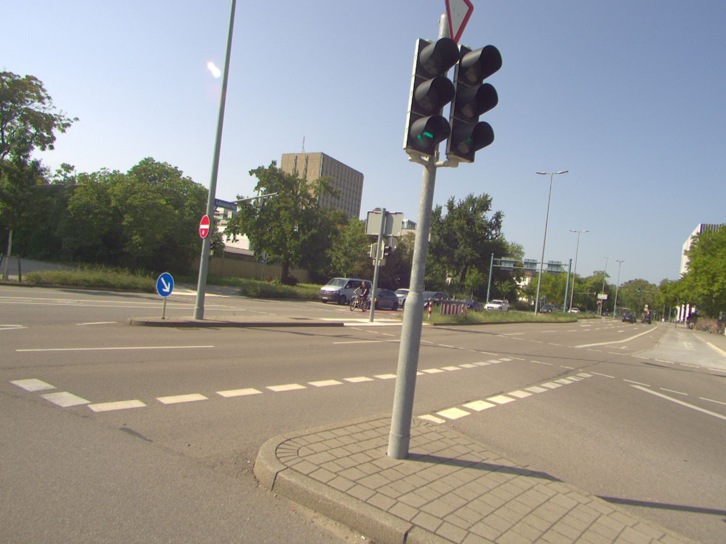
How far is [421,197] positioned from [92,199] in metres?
31.2

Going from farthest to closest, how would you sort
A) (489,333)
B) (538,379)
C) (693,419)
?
(489,333)
(538,379)
(693,419)

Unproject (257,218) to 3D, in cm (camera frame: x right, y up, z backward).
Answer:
(-1031, 509, -4464)

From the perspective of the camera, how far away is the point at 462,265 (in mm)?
77910

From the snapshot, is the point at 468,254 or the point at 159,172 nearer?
the point at 159,172

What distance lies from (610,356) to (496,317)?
12.2m

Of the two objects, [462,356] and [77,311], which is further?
[77,311]

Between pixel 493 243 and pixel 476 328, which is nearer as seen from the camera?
pixel 476 328

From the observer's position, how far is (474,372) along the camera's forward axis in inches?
338

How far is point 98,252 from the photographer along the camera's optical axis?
3788 cm

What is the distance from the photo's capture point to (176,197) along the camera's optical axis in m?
30.2

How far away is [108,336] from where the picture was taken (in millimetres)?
8663

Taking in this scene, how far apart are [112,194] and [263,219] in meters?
13.9

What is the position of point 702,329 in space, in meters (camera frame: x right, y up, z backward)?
(58.64, -9.60, -74.73)

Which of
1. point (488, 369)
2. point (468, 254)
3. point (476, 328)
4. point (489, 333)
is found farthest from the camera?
point (468, 254)

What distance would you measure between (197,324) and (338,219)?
3441cm

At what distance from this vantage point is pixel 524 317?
1216 inches

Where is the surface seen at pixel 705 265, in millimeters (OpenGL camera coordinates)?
(41900, 713, -53037)

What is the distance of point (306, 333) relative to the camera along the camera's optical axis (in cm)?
1245

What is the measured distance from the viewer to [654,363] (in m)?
13.3

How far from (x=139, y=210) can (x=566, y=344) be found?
82.7 ft

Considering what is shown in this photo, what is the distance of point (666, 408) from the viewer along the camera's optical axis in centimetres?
740

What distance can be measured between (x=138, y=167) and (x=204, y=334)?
2543 cm
